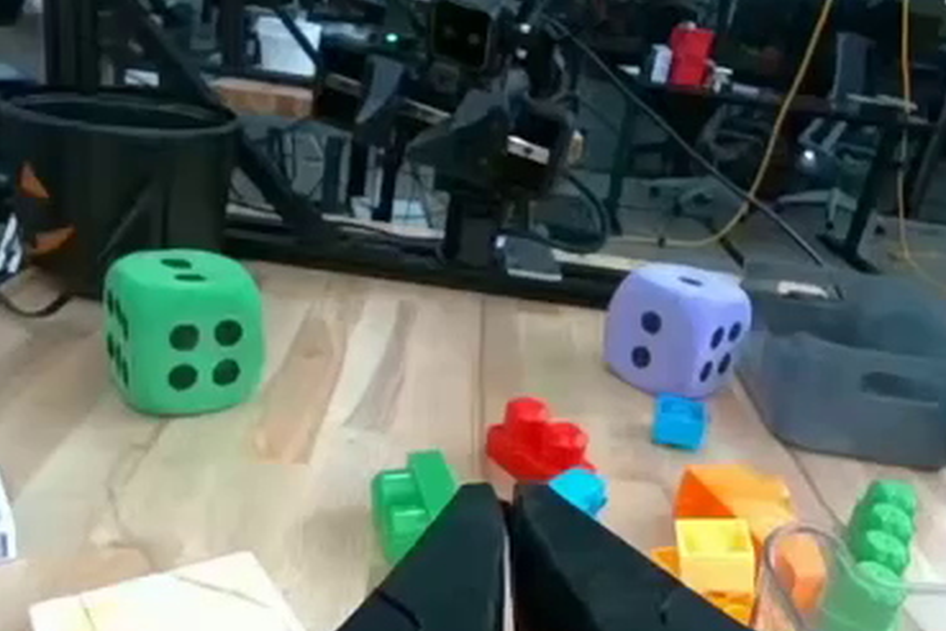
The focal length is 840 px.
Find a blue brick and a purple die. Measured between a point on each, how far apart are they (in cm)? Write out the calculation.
Blue brick: pixel (683, 414), depth ≈ 55.0 cm
Purple die: pixel (678, 316), depth ≈ 59.7 cm
Gap across the image ≈ 6.9 cm
Depth gap = 59.7 − 55.0 = 4.7 cm
Distance = √(gap across the image² + depth gap²) = √(6.9² + 4.7²) = 8.3 cm
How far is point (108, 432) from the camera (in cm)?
47.6
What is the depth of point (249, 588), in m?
0.357
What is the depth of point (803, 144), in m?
4.072
